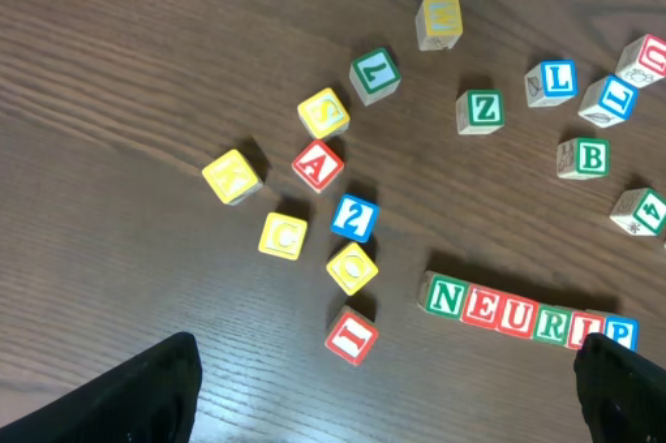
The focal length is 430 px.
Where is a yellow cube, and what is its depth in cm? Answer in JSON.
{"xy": [351, 267], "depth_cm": 32.0}
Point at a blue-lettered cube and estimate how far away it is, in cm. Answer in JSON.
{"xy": [606, 108], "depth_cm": 35.5}
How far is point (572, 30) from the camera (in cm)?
38.7
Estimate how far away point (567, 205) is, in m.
0.378
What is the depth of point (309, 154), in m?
0.318
